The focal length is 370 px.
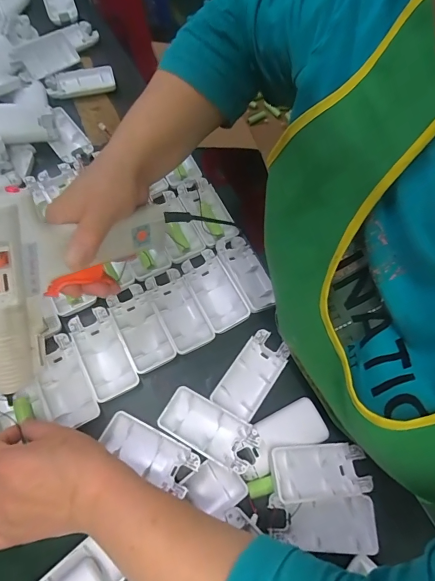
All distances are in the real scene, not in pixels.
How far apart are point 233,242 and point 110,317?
166mm

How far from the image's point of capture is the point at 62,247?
0.301m

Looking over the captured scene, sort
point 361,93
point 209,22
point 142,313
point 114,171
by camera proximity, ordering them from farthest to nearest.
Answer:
1. point 142,313
2. point 209,22
3. point 114,171
4. point 361,93

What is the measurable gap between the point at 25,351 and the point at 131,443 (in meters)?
0.131

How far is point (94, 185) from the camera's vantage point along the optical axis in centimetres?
30.5

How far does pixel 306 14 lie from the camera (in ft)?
0.895

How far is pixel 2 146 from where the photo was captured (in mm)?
446

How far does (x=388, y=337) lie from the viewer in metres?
0.253

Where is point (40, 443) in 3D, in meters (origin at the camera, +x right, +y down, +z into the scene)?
(-0.140, 0.120, 0.292)

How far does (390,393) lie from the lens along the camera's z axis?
234 millimetres

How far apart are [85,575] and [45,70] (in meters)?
0.618

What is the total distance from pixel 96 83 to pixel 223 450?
1.728 ft

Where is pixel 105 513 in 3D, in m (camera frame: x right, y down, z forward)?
(-0.078, 0.156, 0.259)

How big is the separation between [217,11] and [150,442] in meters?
0.404

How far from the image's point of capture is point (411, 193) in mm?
224

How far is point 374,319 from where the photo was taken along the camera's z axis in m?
0.264

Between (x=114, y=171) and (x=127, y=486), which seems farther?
(x=114, y=171)

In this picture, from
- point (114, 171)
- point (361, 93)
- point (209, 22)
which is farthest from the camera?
point (209, 22)

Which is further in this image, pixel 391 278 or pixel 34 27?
pixel 34 27

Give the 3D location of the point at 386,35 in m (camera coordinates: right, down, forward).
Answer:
(0.100, -0.151, 0.220)

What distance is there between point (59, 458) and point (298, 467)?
21.1 centimetres

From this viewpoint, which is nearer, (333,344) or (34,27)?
(333,344)

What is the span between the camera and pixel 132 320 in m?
0.410
